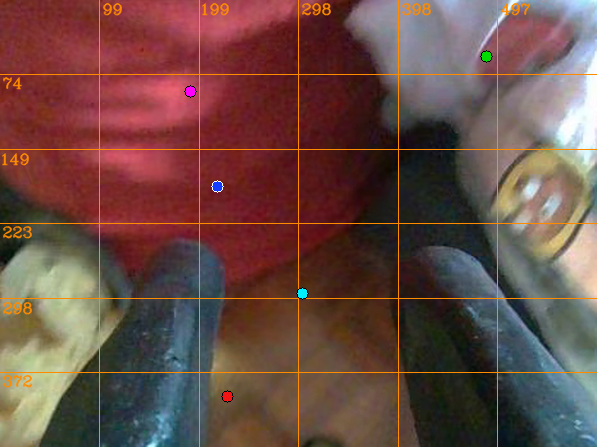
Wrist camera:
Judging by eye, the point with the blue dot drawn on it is 45 centimeters from the camera.
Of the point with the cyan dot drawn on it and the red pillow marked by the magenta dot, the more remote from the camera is the point with the cyan dot drawn on it.
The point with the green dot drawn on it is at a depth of 33 centimeters.
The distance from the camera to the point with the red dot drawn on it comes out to 65 centimeters.
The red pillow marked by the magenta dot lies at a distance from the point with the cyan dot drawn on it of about 47 centimeters.
